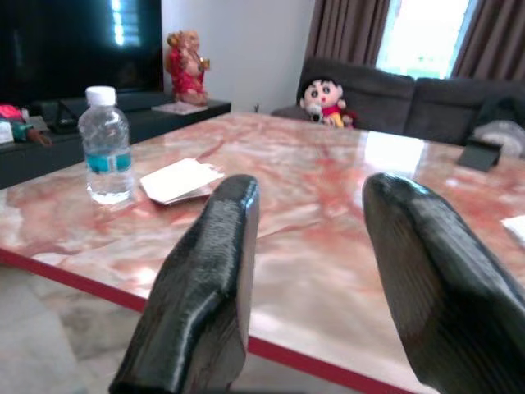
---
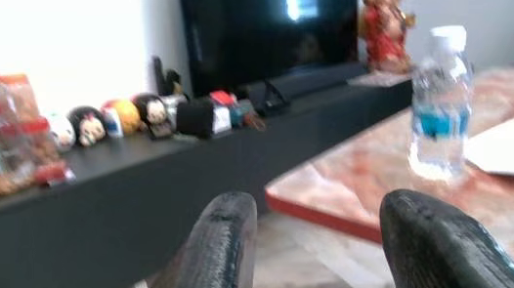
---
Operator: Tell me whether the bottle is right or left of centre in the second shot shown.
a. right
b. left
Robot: a
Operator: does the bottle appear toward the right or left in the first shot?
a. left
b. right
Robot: a
